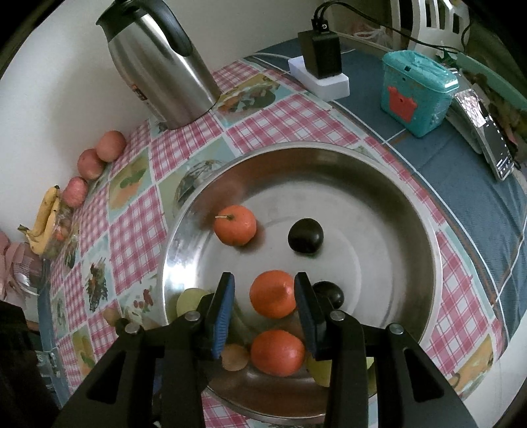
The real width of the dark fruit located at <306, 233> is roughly 0.027 metres.
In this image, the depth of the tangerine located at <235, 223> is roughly 0.164 metres.
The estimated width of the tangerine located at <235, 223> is 0.037 metres.
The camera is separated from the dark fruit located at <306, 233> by 0.148 metres.
